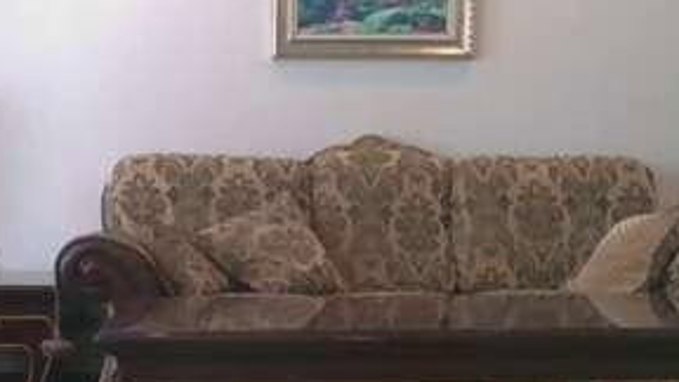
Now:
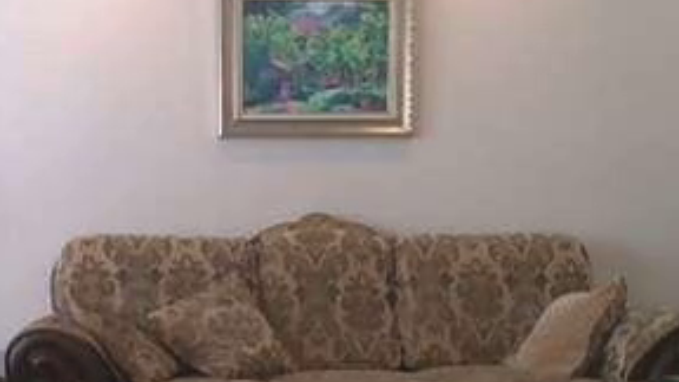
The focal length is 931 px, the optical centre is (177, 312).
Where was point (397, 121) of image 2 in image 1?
[456, 42]
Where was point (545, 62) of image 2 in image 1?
out of view
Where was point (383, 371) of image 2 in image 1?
[437, 292]
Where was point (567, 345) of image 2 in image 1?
[629, 266]
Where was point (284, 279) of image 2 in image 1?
[337, 200]
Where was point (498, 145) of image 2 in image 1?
[561, 67]
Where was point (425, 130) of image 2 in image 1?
[484, 52]
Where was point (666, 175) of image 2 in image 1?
out of view
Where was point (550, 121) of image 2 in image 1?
[617, 42]
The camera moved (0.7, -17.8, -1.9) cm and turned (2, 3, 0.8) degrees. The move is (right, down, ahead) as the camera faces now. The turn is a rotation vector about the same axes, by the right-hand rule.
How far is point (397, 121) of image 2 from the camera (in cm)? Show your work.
Match in image 1: (456, 42)
Lens distortion: small
Corrected for the turn = (456, 42) rotated by (-2, -3, -0.8) degrees = (398, 77)
Disparity in y = 77 - 121 = -44 px
Pixels from centre = 77 - 312 = -235 px
Depth = (focal length * move down - pixels from centre * move ahead) / disparity = (931 * (-17.8) - (-235) * (-1.9)) / (-44) = (-16571.8 - 446.5) / (-44) = -17018.3 / (-44) = 386.8 cm
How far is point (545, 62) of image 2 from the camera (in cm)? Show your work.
Match in image 1: out of view, so can't triangulate
Depth ~ 380.9 cm
